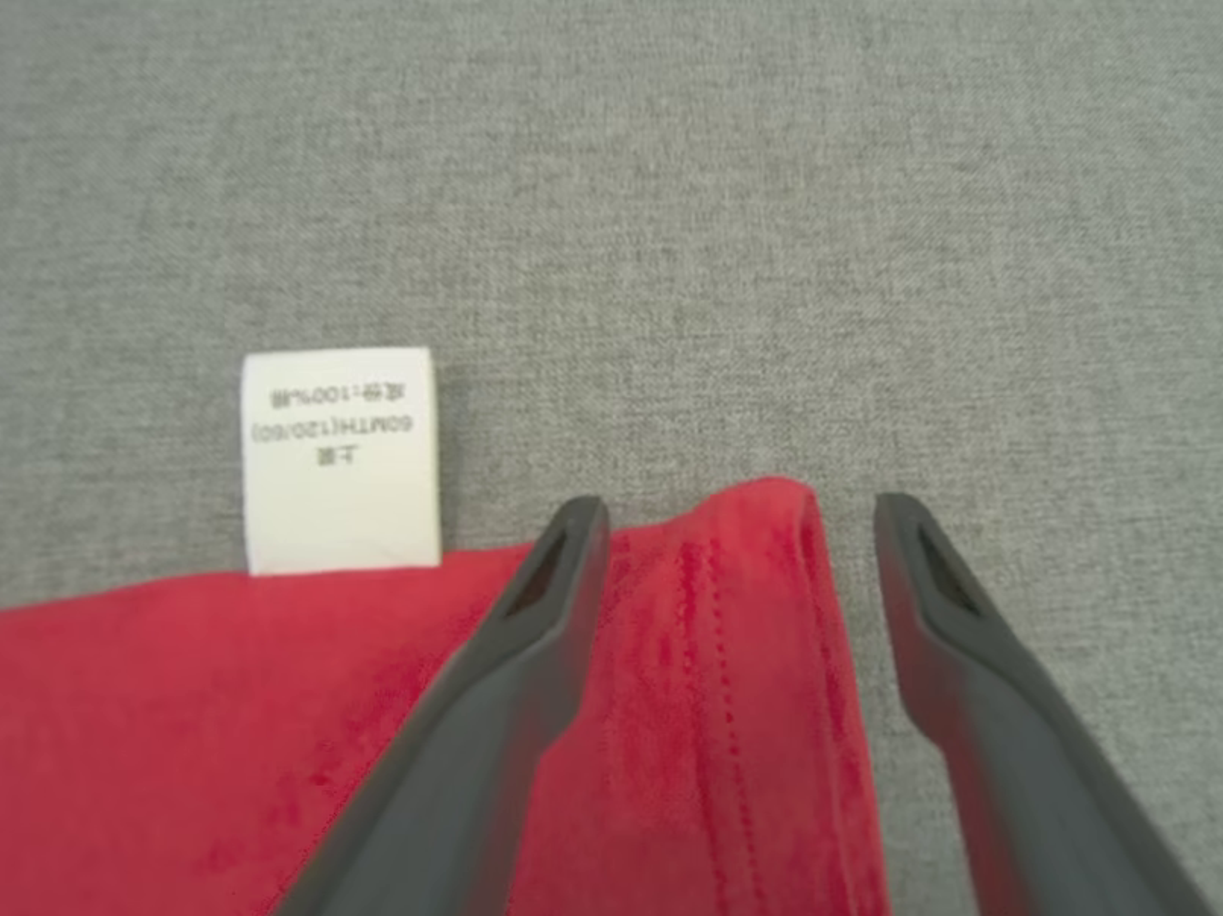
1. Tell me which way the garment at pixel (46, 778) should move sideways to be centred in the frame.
Right.
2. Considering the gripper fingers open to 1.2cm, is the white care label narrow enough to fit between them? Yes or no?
No.
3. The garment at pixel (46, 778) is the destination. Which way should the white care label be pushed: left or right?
Left.
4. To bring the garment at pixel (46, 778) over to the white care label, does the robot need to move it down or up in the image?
Up.
